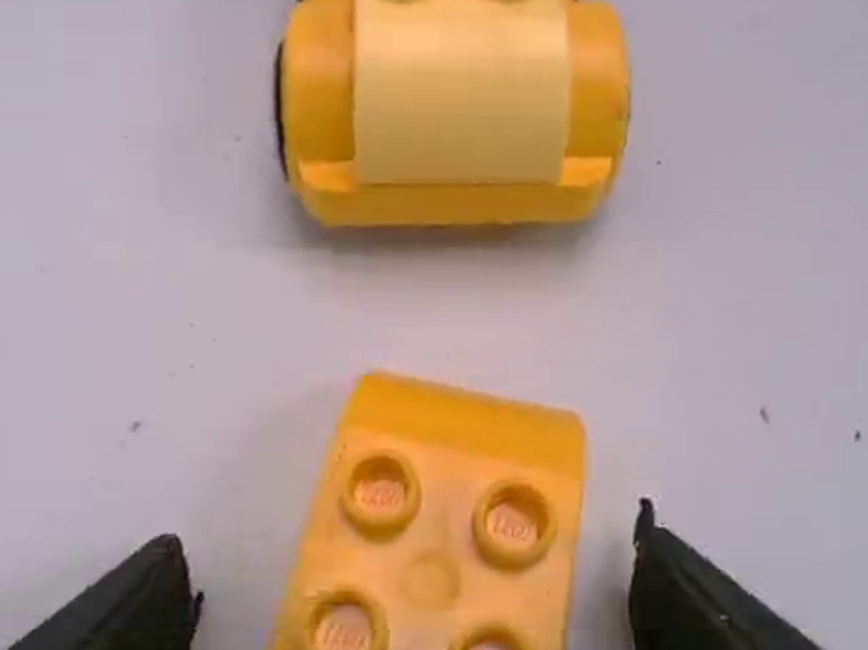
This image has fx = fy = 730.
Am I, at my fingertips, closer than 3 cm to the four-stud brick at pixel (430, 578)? yes
